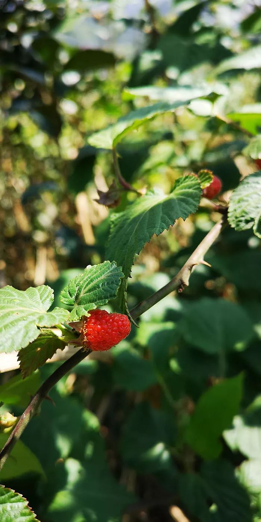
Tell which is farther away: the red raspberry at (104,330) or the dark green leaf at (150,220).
The dark green leaf

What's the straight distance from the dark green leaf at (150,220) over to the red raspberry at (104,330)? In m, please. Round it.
0.05 meters

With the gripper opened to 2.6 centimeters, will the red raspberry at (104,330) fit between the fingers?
Yes

